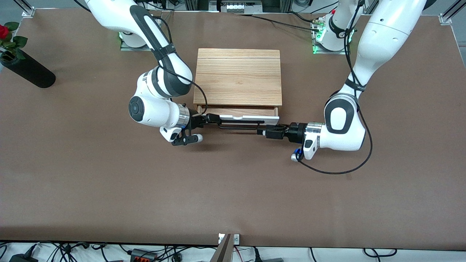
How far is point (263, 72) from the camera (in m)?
0.971
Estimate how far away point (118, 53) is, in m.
1.262
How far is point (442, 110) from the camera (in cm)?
115.1
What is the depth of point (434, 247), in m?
0.953
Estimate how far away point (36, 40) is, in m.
1.283
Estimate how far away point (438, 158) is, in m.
1.069
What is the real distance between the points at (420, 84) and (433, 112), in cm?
15.4
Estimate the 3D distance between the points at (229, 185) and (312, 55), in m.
0.796
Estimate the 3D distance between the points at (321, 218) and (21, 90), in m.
1.556
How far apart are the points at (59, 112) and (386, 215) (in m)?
1.553
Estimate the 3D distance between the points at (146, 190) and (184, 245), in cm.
27.8
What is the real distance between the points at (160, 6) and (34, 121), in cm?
158.1
